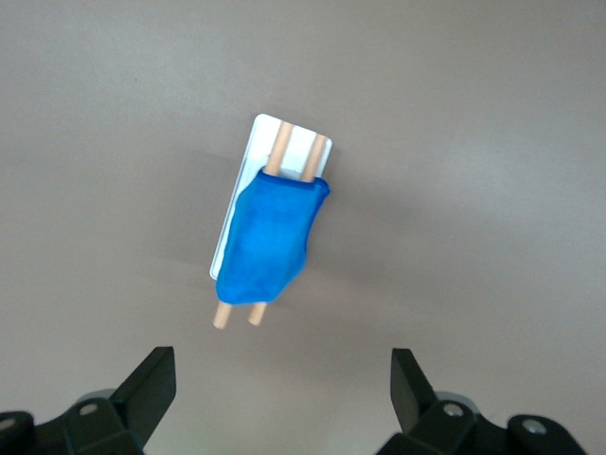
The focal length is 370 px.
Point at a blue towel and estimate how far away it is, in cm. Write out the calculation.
Position in the image: (276, 208)
Edge pixels: (246, 303), (289, 179)
Size in pixels = sqrt((289 - 246)**2 + (303 - 179)**2) = 131 px
True size ~ 14.9 cm
Distance from the camera = focal length * true size / size in pixels = 370 * 14.9 / 131 = 42.1 cm
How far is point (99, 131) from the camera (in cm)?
47.1
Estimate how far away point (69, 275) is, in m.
0.516
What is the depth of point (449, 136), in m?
0.519
